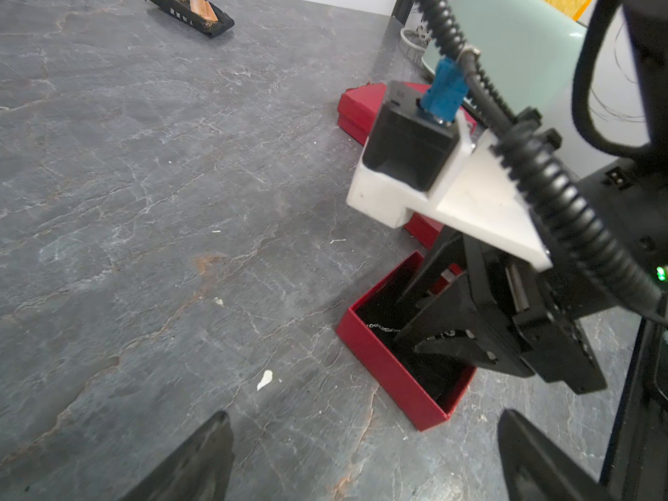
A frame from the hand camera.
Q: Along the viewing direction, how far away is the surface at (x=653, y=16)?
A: Approx. 6.6 centimeters.
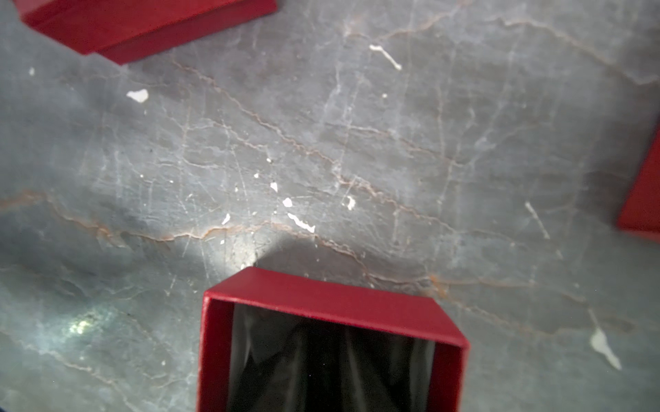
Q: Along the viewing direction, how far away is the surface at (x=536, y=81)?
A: Approx. 8.7 centimeters.
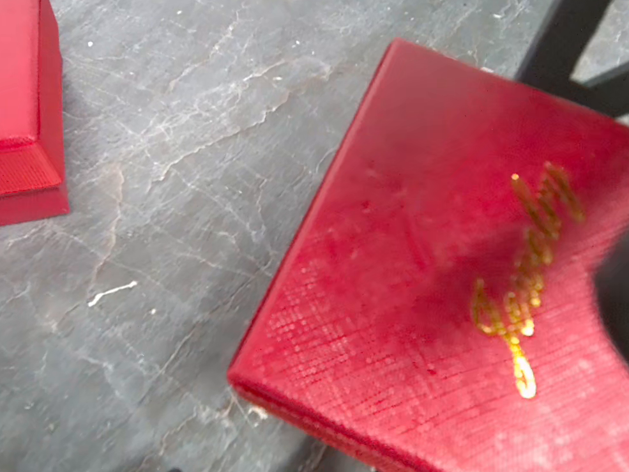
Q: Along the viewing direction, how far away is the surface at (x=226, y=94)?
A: Approx. 18.6 centimeters.
